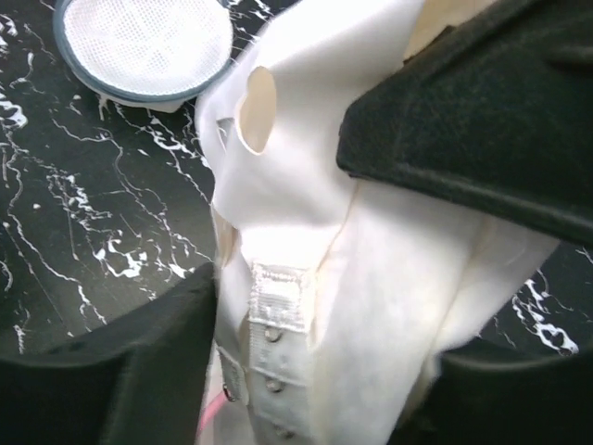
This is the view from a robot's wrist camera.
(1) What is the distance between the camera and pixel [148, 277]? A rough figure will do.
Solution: approximately 33 centimetres
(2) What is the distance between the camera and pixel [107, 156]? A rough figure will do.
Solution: approximately 37 centimetres
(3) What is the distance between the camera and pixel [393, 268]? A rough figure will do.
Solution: approximately 8 centimetres
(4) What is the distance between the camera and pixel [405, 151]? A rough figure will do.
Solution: approximately 7 centimetres
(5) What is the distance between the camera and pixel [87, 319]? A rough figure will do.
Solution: approximately 30 centimetres
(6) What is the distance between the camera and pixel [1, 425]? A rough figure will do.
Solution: approximately 4 centimetres
